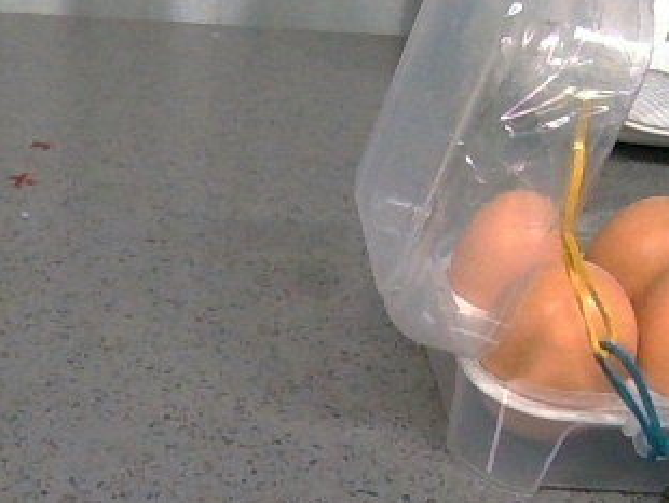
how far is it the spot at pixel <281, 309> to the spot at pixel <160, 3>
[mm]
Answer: 478 millimetres
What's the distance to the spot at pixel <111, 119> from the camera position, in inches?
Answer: 20.0 inches
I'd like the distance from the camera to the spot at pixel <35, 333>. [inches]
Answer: 11.7 inches
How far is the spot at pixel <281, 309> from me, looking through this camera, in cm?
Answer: 33.3 centimetres
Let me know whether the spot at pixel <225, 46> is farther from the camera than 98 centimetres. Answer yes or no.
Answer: No
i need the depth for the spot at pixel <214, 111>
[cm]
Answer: 53.9 centimetres
